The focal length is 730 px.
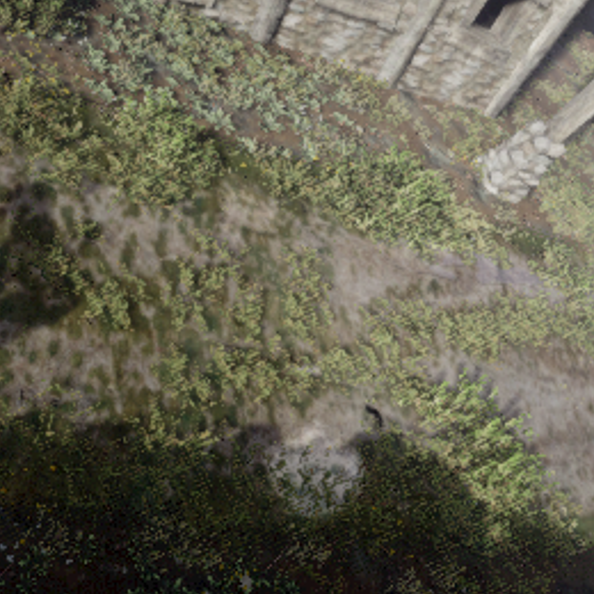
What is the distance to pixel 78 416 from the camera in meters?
6.43

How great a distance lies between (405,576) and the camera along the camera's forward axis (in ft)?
25.0

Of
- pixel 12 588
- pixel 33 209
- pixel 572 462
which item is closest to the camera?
pixel 12 588

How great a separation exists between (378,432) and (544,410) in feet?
9.61

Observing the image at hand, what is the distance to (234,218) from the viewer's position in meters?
8.72

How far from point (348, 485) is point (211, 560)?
5.59ft

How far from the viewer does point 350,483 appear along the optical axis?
7.67m

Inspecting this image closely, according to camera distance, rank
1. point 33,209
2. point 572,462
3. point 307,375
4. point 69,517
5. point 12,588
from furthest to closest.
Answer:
1. point 572,462
2. point 307,375
3. point 33,209
4. point 69,517
5. point 12,588

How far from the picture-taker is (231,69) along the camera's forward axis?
10.5 m

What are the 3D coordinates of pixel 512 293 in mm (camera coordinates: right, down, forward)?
(3094, -66, 10922)

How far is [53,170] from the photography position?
24.8 ft

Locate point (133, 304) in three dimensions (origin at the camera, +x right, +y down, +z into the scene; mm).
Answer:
(-1692, 76, 7371)

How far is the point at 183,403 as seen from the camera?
23.1ft

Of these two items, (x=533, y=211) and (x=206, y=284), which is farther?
(x=533, y=211)

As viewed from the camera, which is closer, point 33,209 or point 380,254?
point 33,209

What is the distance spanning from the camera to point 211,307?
7889 mm

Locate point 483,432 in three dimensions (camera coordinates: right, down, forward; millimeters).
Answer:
(2066, 1524, 8519)

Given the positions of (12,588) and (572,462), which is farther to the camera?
(572,462)

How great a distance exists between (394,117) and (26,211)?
269 inches

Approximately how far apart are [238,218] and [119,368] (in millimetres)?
2674

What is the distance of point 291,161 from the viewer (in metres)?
10.2

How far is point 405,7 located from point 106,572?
30.6 ft

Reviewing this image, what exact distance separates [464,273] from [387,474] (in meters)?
3.77
